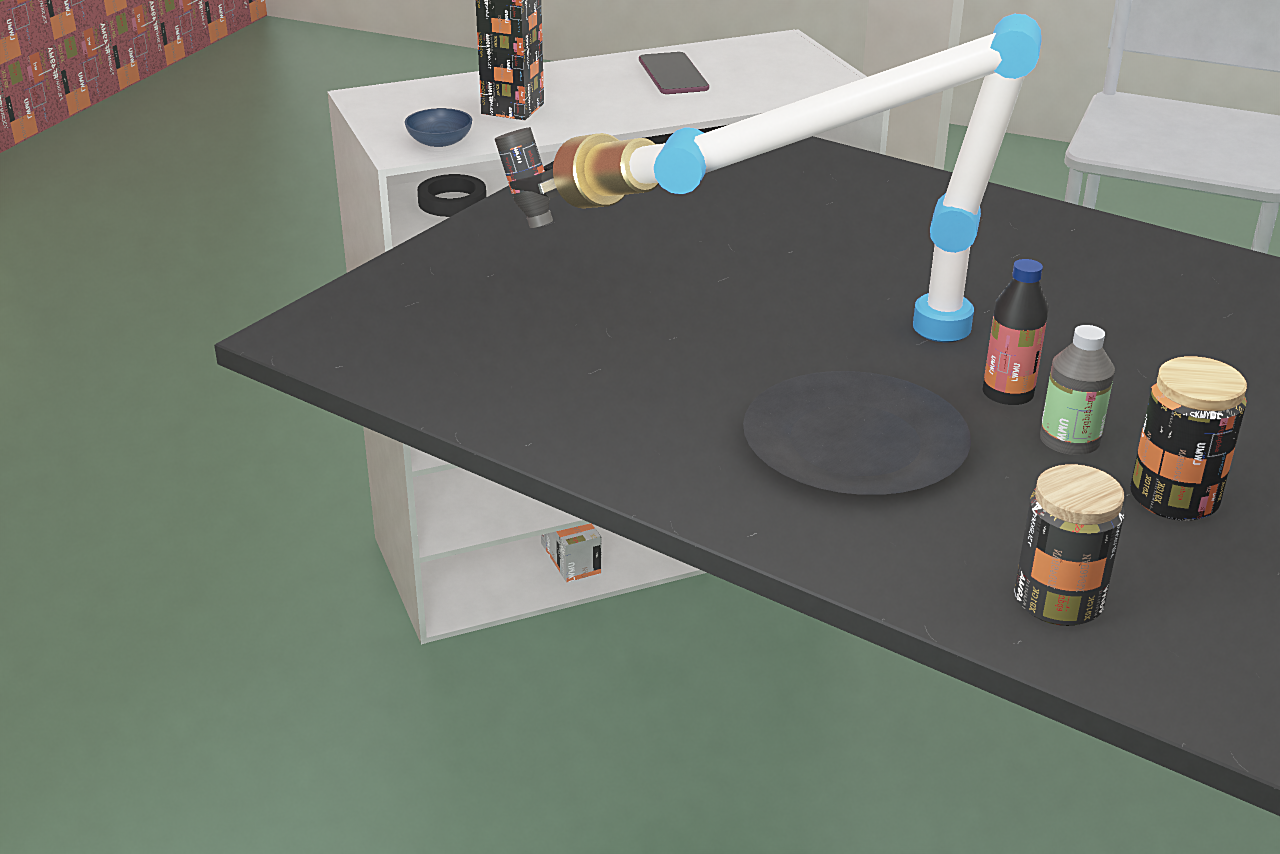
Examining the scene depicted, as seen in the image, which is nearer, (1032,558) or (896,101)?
(1032,558)

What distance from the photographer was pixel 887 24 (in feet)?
11.20

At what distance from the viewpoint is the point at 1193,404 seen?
4.826 ft

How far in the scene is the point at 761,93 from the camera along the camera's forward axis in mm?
2387

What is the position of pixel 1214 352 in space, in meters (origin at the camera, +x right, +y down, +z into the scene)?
(0.669, -0.087, 1.820)

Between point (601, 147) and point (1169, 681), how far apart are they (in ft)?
2.71

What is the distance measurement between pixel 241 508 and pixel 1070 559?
6.287ft

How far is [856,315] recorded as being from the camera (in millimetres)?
1888

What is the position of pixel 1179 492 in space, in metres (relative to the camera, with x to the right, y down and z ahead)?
(0.524, 0.064, 1.520)

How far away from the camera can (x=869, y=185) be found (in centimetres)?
220.6

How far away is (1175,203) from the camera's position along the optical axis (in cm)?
407.2

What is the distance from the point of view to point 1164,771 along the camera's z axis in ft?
7.77

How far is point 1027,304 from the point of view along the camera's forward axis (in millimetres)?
1659

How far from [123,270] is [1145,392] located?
8.806ft

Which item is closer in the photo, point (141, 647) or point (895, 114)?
point (141, 647)

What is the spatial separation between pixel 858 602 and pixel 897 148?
228.1 cm

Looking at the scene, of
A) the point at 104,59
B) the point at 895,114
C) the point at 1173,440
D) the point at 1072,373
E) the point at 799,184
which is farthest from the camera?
the point at 104,59

